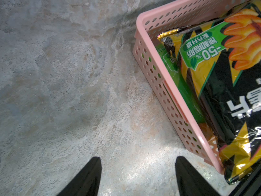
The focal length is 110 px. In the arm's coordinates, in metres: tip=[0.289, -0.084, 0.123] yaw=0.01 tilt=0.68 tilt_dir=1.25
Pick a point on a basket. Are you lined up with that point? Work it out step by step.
Basket: at (153, 64)
Where the gripper would land, going straight down: (122, 139)
Error right in the image ≈ 0.040 m
Error up in the image ≈ 0.116 m
Image right, in the arm's axes = (cos(yaw), sin(yaw)) = (cos(0.01), sin(0.01)) = (1.000, 0.010)
Image up, in the arm's axes = (-sin(yaw), cos(yaw)) = (-0.010, 1.000)
Move = error right * image right + error up * image up = 0.040 * (1.000, 0.010) + 0.116 * (-0.010, 1.000) = (0.039, 0.116) m
Target = tip + move = (0.289, -0.084) + (0.039, 0.116) = (0.328, 0.032) m
Distance to move = sqrt(0.039^2 + 0.116^2) = 0.122 m
Lined up (within 0.02 m)? 0.122 >= 0.02, so no
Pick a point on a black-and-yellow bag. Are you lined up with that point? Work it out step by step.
Black-and-yellow bag: at (229, 84)
Where the gripper would land, going straight down: (122, 139)
Error right in the image ≈ 0.118 m
Error up in the image ≈ 0.073 m
Image right, in the arm's axes = (cos(yaw), sin(yaw)) = (cos(0.01), sin(0.01)) = (1.000, 0.010)
Image up, in the arm's axes = (-sin(yaw), cos(yaw)) = (-0.010, 1.000)
Move = error right * image right + error up * image up = 0.118 * (1.000, 0.010) + 0.073 * (-0.010, 1.000) = (0.117, 0.074) m
Target = tip + move = (0.289, -0.084) + (0.117, 0.074) = (0.406, -0.010) m
Distance to move = sqrt(0.117^2 + 0.074^2) = 0.138 m
Lined up (within 0.02 m)? 0.138 >= 0.02, so no
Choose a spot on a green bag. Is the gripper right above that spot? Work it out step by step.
Green bag: at (185, 91)
Where the gripper would land, going straight down: (122, 139)
Error right in the image ≈ 0.097 m
Error up in the image ≈ 0.077 m
Image right, in the arm's axes = (cos(yaw), sin(yaw)) = (cos(0.01), sin(0.01)) = (1.000, 0.010)
Image up, in the arm's axes = (-sin(yaw), cos(yaw)) = (-0.010, 1.000)
Move = error right * image right + error up * image up = 0.097 * (1.000, 0.010) + 0.077 * (-0.010, 1.000) = (0.096, 0.078) m
Target = tip + move = (0.289, -0.084) + (0.096, 0.078) = (0.385, -0.006) m
Distance to move = sqrt(0.096^2 + 0.078^2) = 0.124 m
Lined up (within 0.02 m)? 0.124 >= 0.02, so no
